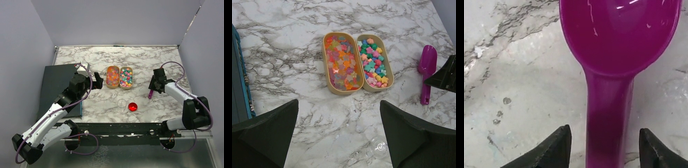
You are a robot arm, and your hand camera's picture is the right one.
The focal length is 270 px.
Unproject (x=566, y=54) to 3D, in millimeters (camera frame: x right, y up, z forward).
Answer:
(-5, 19, 177)

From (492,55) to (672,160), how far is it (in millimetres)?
139

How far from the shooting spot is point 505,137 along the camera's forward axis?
0.663 ft

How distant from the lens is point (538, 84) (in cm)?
18.6

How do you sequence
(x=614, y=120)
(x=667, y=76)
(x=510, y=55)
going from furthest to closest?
(x=510, y=55) → (x=667, y=76) → (x=614, y=120)

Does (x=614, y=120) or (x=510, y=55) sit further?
(x=510, y=55)

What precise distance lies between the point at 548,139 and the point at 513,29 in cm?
8.2

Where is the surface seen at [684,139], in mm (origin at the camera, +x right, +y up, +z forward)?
(74, -38, 172)

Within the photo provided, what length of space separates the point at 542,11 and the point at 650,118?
0.322 ft

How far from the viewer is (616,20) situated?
4.70 inches

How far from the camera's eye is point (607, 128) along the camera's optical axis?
0.471ft

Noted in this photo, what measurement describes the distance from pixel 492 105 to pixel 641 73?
10.7 cm

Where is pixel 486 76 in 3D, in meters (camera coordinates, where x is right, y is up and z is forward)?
(-0.060, 0.005, 0.193)

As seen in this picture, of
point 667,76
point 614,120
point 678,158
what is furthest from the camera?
point 667,76

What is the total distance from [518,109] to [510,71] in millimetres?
28

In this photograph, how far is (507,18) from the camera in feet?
0.591

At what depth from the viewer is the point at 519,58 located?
0.606ft

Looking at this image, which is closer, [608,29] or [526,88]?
[608,29]

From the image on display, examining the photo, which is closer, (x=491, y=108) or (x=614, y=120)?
(x=614, y=120)

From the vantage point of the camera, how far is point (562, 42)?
0.176 m

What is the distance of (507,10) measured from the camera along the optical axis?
0.179 meters

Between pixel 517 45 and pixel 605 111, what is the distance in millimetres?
79

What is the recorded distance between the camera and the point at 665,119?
0.172 meters
